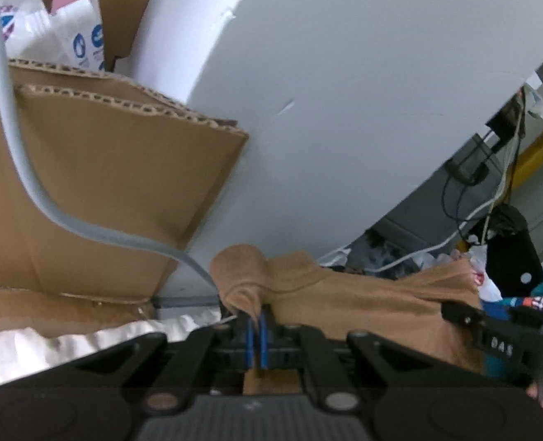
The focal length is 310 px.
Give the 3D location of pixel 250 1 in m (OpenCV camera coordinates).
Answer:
(-0.008, -0.096, 0.108)

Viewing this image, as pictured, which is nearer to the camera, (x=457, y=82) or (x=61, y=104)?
(x=61, y=104)

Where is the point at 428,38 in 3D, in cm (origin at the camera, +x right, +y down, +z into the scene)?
(9.8, -11.3, 14.6)

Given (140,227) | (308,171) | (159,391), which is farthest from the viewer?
(308,171)

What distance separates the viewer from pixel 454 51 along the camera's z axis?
0.513 feet

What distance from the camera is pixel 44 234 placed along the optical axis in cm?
16.7

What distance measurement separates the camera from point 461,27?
141mm

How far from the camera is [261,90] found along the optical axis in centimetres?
15.3

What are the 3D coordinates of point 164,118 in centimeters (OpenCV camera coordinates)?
(-4.3, -4.2, 11.4)

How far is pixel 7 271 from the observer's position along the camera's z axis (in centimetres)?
18.3

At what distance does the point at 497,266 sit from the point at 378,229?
553mm

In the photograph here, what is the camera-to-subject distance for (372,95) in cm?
17.5

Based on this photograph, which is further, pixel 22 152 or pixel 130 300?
pixel 130 300

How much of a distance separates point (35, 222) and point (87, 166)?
0.083 metres

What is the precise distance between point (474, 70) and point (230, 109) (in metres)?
0.184

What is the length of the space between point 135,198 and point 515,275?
3.488ft

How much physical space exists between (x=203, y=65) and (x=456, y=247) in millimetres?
675

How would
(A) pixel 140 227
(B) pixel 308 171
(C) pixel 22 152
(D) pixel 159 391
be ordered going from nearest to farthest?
(D) pixel 159 391
(C) pixel 22 152
(A) pixel 140 227
(B) pixel 308 171

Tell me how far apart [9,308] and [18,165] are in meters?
0.192

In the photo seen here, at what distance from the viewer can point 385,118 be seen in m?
0.196

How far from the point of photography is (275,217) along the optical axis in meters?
0.260

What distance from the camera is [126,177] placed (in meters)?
0.136

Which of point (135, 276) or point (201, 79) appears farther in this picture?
point (135, 276)
